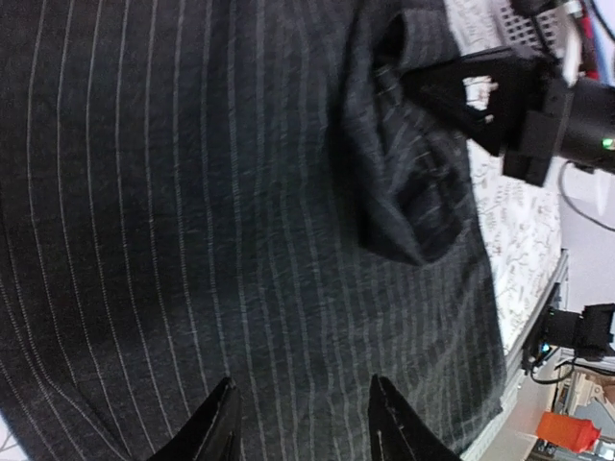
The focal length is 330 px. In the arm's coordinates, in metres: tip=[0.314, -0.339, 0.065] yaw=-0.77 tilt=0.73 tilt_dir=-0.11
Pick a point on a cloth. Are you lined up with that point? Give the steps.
Cloth: pixel (184, 189)
Spot straight below the gripper: (234, 338)
Gap right in the image ≈ -0.019 m
Gap up in the image ≈ 0.066 m
Image right, in the arm's axes = (cos(yaw), sin(yaw)) = (cos(-0.77), sin(-0.77)) = (0.718, -0.696)
Image up, in the arm's axes = (-sin(yaw), cos(yaw)) = (0.696, 0.718)
Move = gap right × image right + gap up × image up = -0.019 × (0.718, -0.696) + 0.066 × (0.696, 0.718) = (0.032, 0.061) m
Target = tip + move = (0.314, -0.339) + (0.032, 0.061) = (0.346, -0.278) m
Distance to move = √(0.032² + 0.061²) = 0.069 m
Lined up (within 0.02 m)? 0.069 ≥ 0.02, so no
